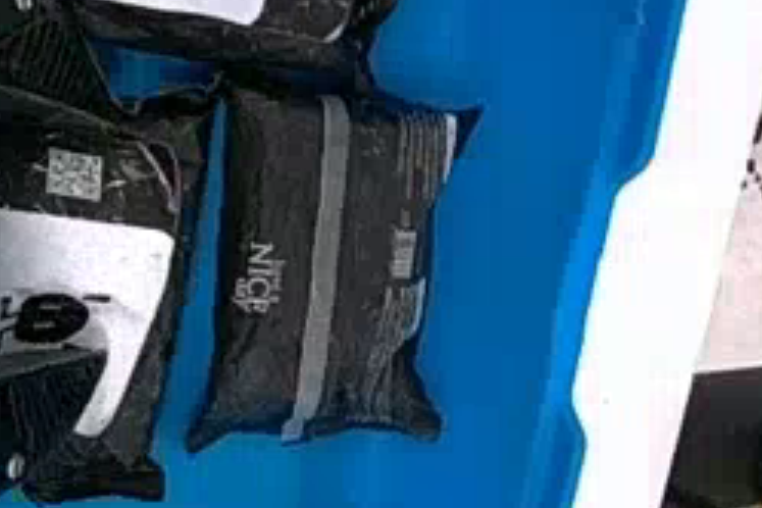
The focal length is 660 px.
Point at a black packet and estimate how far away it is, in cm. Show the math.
Pixel: (338, 160)
Opposite edges: (315, 437), (353, 100)
Apparent size = sqrt((353 - 315)**2 + (437 - 100)**2) = 339 px
Physical size ~ 10.8 cm
Distance from the camera = focal length * physical size / apparent size = 660 * 10.8 / 339 = 21.0 cm
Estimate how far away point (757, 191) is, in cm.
163.9
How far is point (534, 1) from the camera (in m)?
0.211
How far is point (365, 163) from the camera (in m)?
0.197
